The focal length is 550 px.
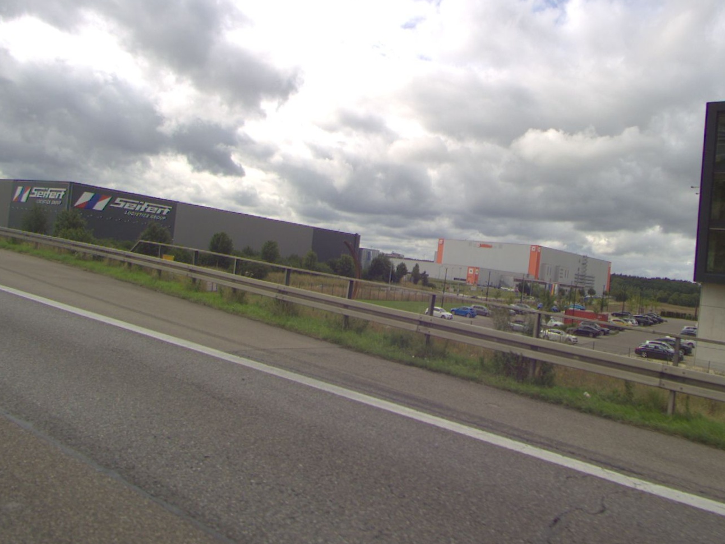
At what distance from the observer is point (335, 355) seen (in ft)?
28.7

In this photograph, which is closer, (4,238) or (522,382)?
(522,382)

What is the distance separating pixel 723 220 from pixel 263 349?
5410 centimetres

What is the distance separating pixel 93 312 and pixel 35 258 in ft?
41.3

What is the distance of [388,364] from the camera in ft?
28.0

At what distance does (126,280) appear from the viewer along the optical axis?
54.9 ft

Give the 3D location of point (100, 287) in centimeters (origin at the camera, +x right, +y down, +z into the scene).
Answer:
(-628, 35, 1409)

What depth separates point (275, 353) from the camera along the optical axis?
815 cm

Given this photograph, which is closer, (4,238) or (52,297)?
(52,297)

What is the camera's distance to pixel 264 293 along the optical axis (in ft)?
41.7

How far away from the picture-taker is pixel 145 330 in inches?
343

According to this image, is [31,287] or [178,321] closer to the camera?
[178,321]

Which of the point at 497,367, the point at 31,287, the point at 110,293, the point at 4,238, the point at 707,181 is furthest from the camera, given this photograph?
the point at 707,181

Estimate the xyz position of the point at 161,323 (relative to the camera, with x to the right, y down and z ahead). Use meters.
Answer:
(-3.32, 0.83, 9.62)

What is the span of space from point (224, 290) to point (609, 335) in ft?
231

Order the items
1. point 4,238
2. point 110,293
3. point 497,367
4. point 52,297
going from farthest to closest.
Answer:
1. point 4,238
2. point 110,293
3. point 52,297
4. point 497,367

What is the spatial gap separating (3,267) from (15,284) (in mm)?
4093

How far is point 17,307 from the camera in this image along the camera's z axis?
30.5 feet

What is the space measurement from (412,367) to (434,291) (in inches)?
62.2

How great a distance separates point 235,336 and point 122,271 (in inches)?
404

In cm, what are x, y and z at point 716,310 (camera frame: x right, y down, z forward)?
(3534, 373, 5211)

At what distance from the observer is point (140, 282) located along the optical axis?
16.1m

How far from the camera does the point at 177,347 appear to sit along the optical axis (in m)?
7.74
